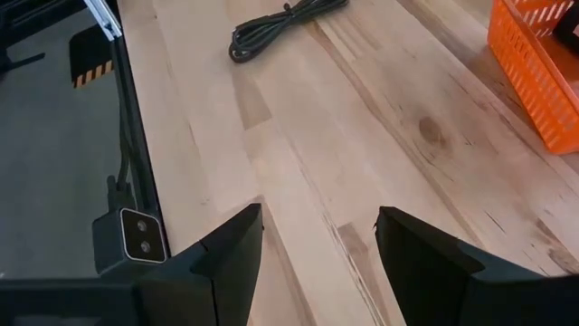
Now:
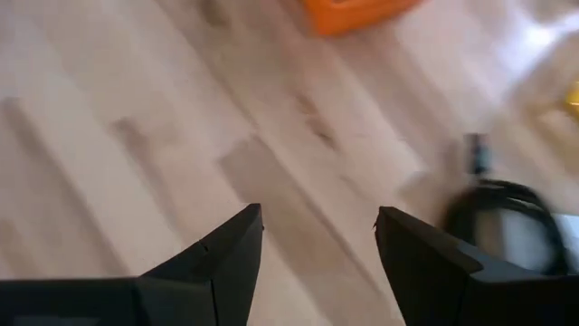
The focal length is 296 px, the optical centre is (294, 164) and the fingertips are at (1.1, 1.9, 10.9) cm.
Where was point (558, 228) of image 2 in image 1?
out of view
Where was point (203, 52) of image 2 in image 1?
[422, 168]
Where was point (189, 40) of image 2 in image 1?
[409, 155]
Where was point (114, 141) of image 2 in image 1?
[337, 246]
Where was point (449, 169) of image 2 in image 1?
out of view
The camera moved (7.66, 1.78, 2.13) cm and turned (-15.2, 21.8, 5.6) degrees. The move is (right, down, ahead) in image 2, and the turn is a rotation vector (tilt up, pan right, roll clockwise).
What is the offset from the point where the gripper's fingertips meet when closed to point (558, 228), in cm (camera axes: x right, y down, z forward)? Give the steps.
In image 1: out of view, so can't triangulate
Depth ≈ 22.6 cm
Right of the camera ≈ 20.4 cm
Down from the camera ≈ 4.9 cm
From the fingertips = (right, down, depth) - fingertips = (20.4, 4.9, 22.6) - (1.1, 1.9, 10.9) = (19.3, 3.0, 11.7) cm
Between the fingers? no
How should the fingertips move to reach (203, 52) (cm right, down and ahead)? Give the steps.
In image 1: (422, 168)
Lens distortion: small
With the camera's turn undone = (422, 168) rotated by (15.2, -21.8, -5.6) degrees = (300, 83)
Shift in x = 300 - 203 = 97 px
Pixels from centre = 300 - 294 = 6 px
Depth = (focal length * move right - pixels from centre * move ahead) / shift = (296 * 7.66 - 6 * 2.13) / 97 = (2267.36 - 12.78) / 97 = 2254.58 / 97 = 23.2 cm
Right of the camera ≈ -7.3 cm
Down from the camera ≈ -8.9 cm
From the fingertips = (right, down, depth) - fingertips = (-7.3, -8.9, 23.2) - (1.1, 1.9, 10.9) = (-8.4, -10.8, 12.3) cm
Between the fingers? no
